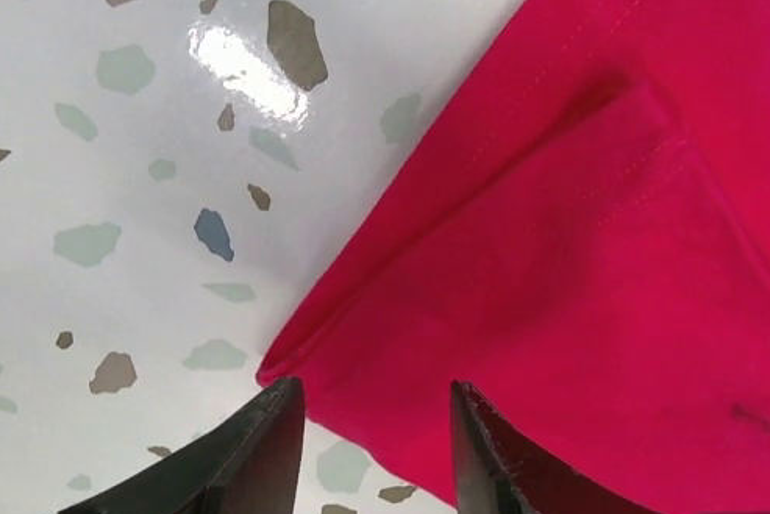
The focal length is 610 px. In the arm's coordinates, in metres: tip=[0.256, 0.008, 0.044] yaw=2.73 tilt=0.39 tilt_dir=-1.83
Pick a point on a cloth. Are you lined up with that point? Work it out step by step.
Cloth: at (636, 238)
Where the gripper would land: (384, 331)
Error right in the picture ≈ 0.067 m
Error up in the picture ≈ 0.030 m
Picture right, in the arm's axes = (cos(yaw), sin(yaw)) = (cos(2.73), sin(2.73)) = (-0.916, 0.400)
Picture up, in the arm's axes = (-sin(yaw), cos(yaw)) = (-0.400, -0.916)
Move = error right * picture right + error up * picture up = 0.067 * (-0.916, 0.400) + 0.030 * (-0.400, -0.916) = (-0.073, -0.001) m
Target = tip + move = (0.256, 0.008) + (-0.073, -0.001) = (0.183, 0.007) m
Length of the move = sqrt((-0.073)^2 + (-0.001)^2) = 0.073 m
Lined up (within 0.02 m)? 0.073 >= 0.02, so no
